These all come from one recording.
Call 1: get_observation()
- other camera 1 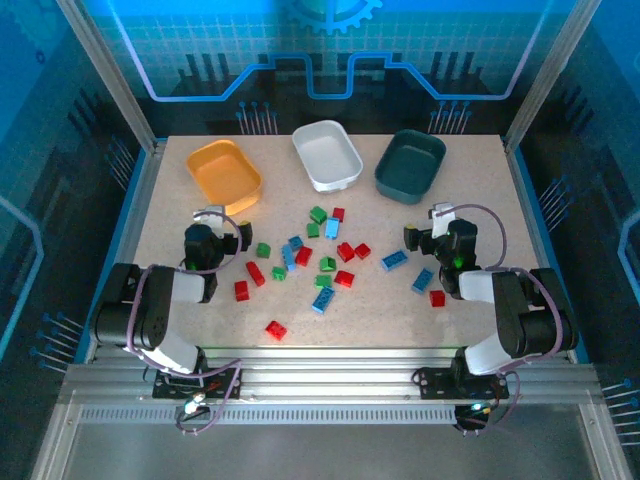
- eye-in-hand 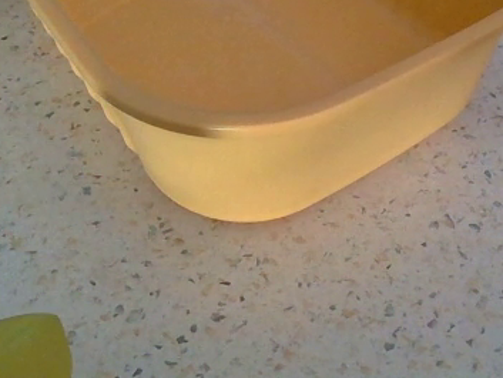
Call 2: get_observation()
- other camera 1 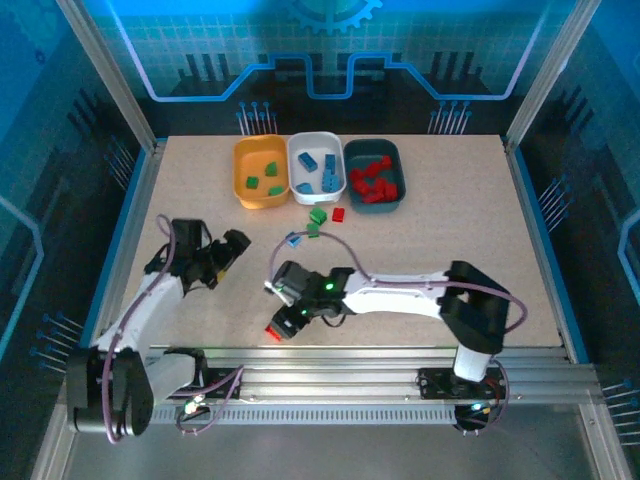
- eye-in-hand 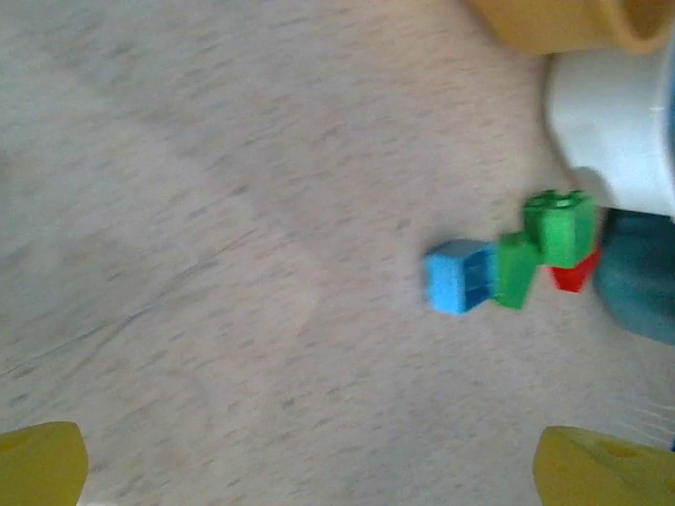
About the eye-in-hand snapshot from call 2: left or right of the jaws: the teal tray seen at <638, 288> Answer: right
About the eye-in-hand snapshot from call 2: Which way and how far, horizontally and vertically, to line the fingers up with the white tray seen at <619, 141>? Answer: 6.8in to the right, then 1.1in up
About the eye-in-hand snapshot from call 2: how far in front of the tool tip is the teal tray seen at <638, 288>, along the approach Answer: 9.6in
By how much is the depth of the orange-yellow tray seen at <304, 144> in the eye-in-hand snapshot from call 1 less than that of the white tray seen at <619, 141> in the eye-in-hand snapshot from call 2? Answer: 3.9in
